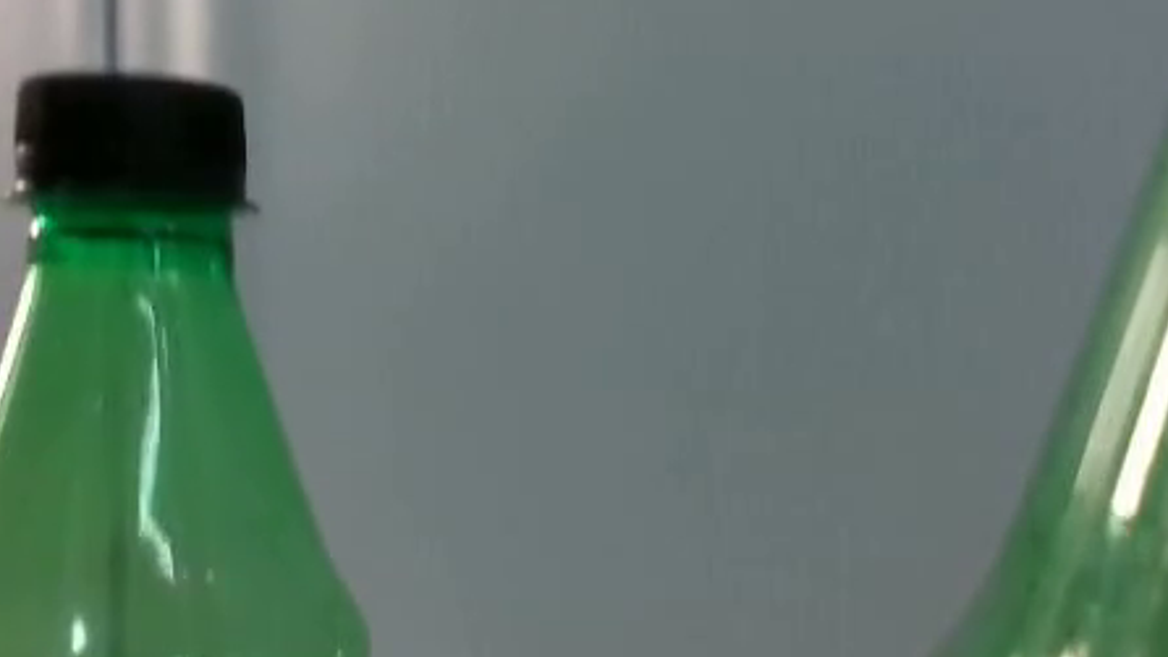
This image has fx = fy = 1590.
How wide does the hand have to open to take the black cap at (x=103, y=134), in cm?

1.6 cm

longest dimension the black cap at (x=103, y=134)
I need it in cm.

2.8 cm

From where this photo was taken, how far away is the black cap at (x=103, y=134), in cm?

20.1 cm

